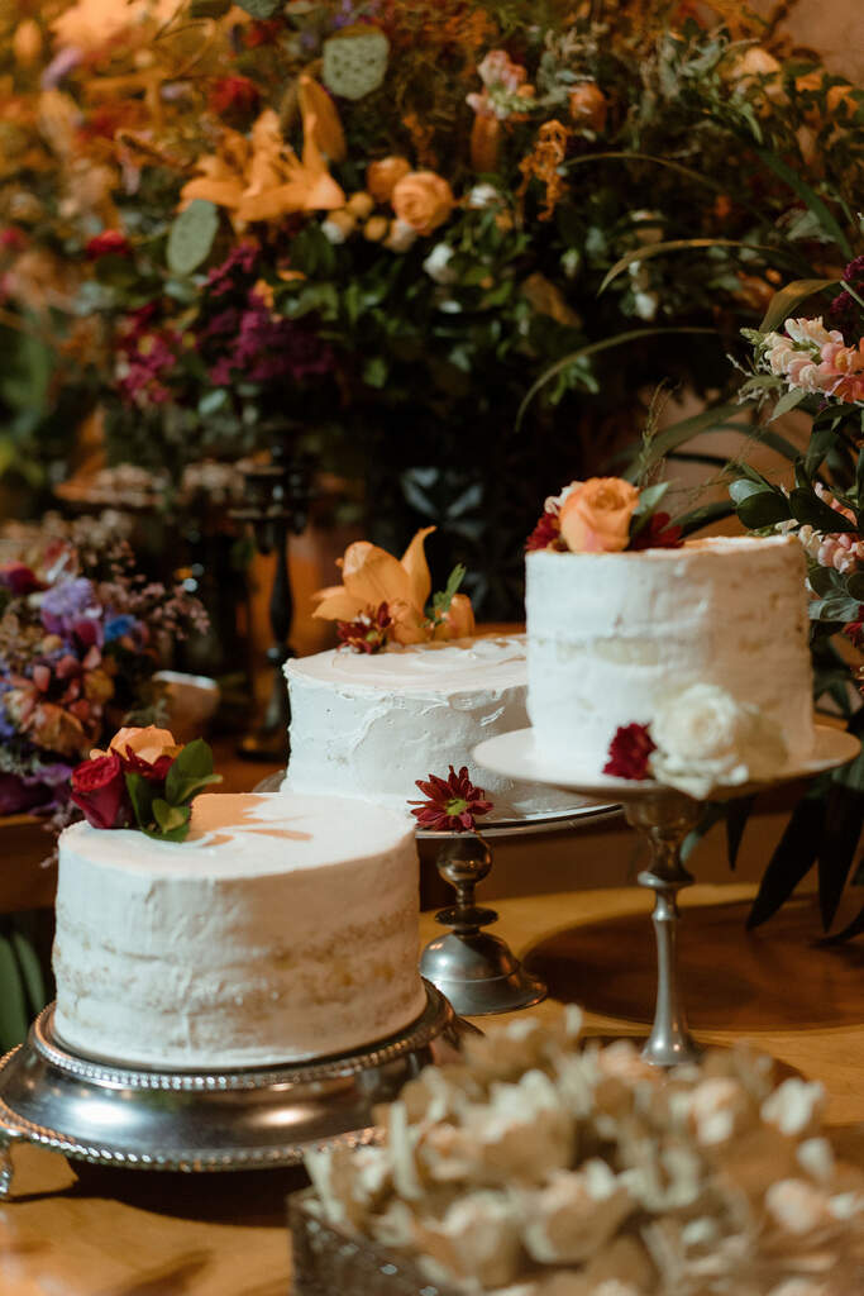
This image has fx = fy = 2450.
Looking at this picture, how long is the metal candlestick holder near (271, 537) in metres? 0.30
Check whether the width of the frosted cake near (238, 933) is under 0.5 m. Yes.
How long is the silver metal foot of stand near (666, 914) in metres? 0.16
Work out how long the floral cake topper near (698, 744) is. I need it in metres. 0.09
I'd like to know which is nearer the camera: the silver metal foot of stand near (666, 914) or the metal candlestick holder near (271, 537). silver metal foot of stand
